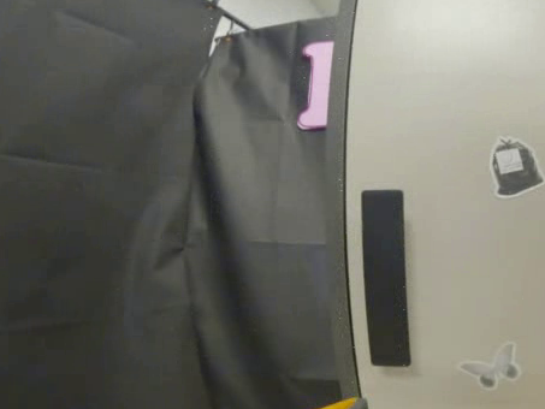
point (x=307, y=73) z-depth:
114.4 cm.
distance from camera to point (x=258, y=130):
115.6 cm.
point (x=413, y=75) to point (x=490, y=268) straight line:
19.3 cm.
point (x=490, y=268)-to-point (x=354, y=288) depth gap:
5.4 cm.
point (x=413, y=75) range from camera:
29.1 cm.
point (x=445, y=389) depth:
26.3 cm.
